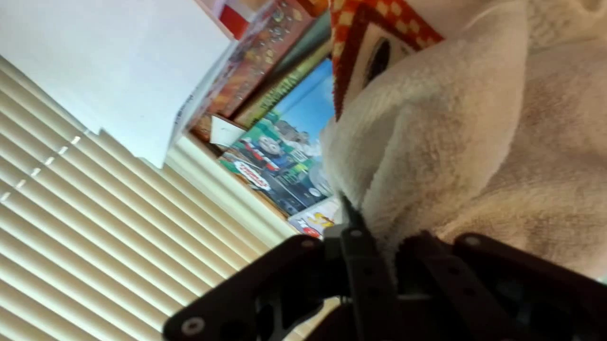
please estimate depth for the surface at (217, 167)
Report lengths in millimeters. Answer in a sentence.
The z-distance from the camera to the surface at (217, 167) is 490 millimeters.

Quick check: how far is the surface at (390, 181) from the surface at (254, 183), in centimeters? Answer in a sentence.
The direct distance between the surface at (390, 181) and the surface at (254, 183) works out to 37.6 centimeters.

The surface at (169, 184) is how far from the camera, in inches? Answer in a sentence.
The surface at (169, 184) sits 19.1 inches from the camera.

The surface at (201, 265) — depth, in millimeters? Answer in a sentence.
In camera coordinates, the surface at (201, 265) has a depth of 484 millimeters.

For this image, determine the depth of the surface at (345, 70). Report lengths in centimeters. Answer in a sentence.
The distance between the lens and the surface at (345, 70) is 14.7 centimeters.

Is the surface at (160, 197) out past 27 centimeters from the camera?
Yep.

